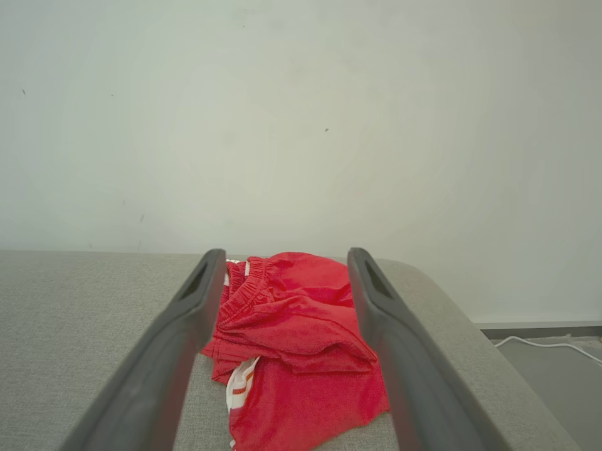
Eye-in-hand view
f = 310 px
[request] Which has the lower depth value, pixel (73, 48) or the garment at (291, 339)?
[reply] the garment at (291, 339)
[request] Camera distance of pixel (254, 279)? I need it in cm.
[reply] 29.7 cm
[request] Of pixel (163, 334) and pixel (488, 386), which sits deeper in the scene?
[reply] pixel (488, 386)
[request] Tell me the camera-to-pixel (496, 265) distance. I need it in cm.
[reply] 75.6 cm
